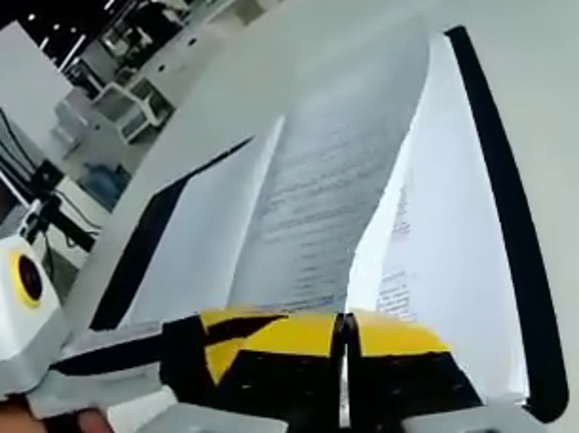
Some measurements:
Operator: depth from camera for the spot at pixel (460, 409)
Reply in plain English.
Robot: The distance between the lens and the spot at pixel (460, 409) is 65 mm.
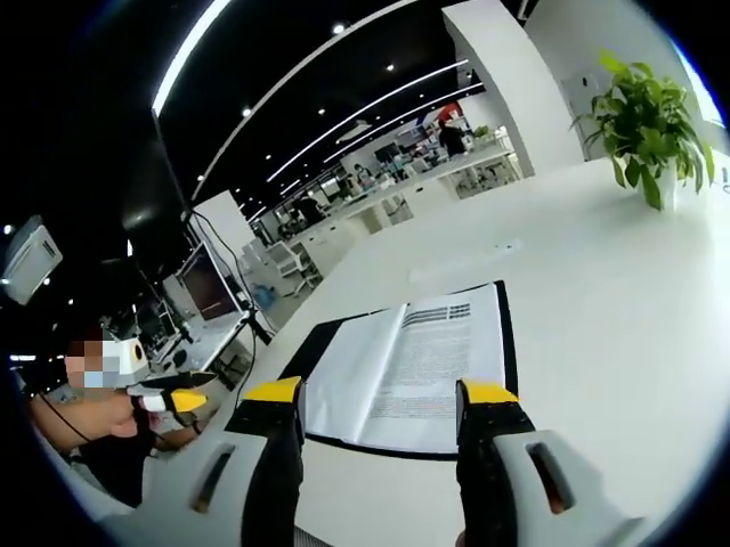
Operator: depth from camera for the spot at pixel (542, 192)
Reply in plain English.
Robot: The distance between the lens and the spot at pixel (542, 192) is 653 mm.
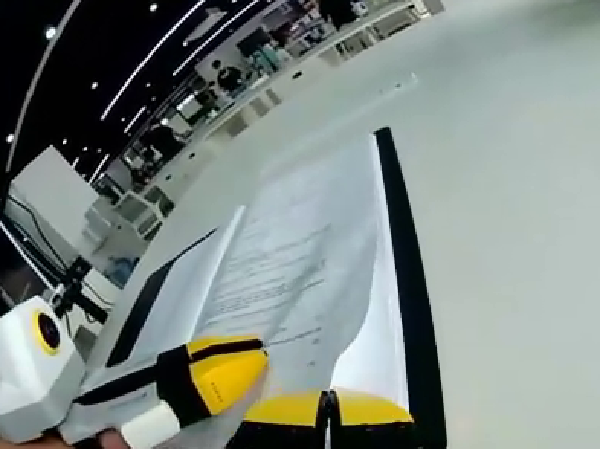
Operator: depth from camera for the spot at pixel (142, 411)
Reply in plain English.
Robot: The distance between the lens and the spot at pixel (142, 411) is 130 mm.
